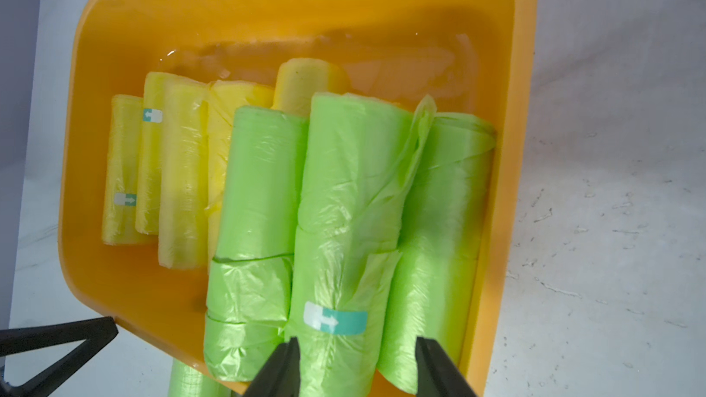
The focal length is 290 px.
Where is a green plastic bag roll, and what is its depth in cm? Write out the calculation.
Pixel: (251, 266)
Endpoints: (239, 381), (270, 109)
Apparent size = sqrt((270 - 239)**2 + (381 - 109)**2) = 274 px
Actual size ~ 12.4 cm
Depth = focal length * actual size / apparent size = 290 * 12.4 / 274 = 13.1 cm
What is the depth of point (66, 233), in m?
0.25
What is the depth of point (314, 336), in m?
0.12
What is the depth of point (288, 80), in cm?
18.7
